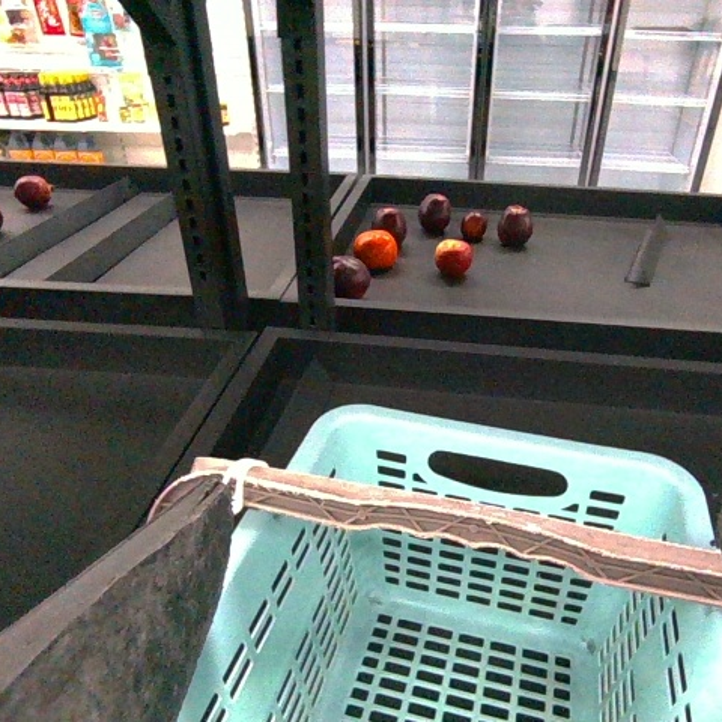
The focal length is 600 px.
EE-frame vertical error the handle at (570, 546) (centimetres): down: 13.1
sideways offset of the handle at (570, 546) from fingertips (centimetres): right: 5.8
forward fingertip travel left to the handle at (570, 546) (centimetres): 11.2
